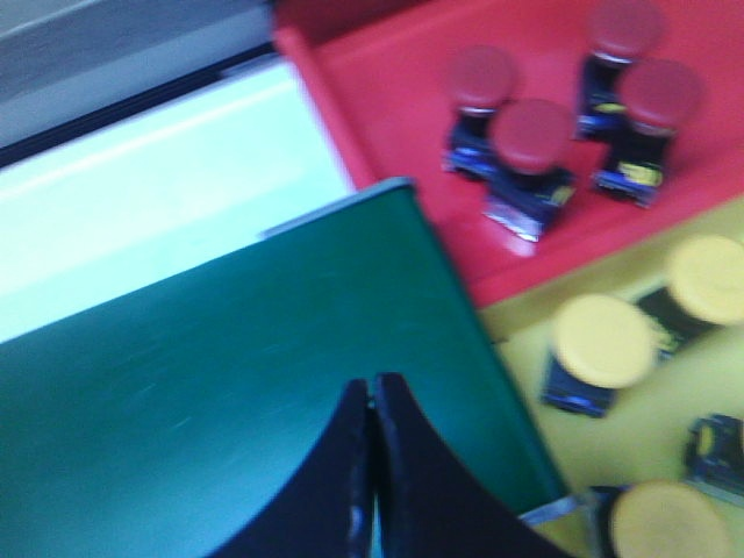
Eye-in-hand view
direction to move the red button at (533, 130) to reach the red tray at (370, 58), left or right: left
The side of the image the yellow button at (602, 336) must move toward to reach the red tray at (370, 58) is the left.
the yellow button at (602, 336) is the destination; in depth from the camera, the red tray at (370, 58) goes closer
Camera depth of the red button at (533, 130) relative to the red tray at (370, 58): closer.
Looking at the image, the yellow button at (602, 336) is positioned relative to the red button at (533, 130) in this vertical direction: down.
The way the yellow button at (602, 336) must go, vertically in the frame, to land at the red tray at (370, 58) is up.
